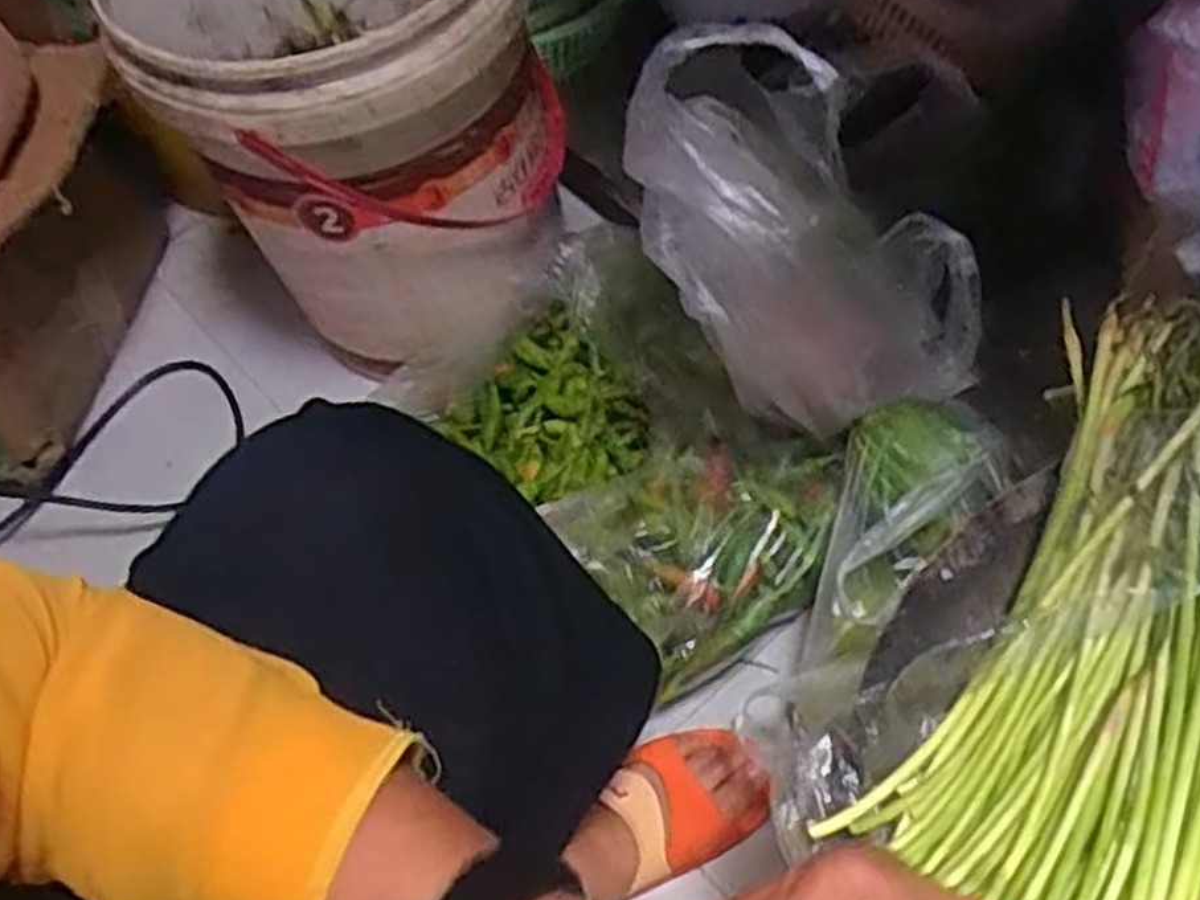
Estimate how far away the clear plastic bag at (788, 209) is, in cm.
69.8
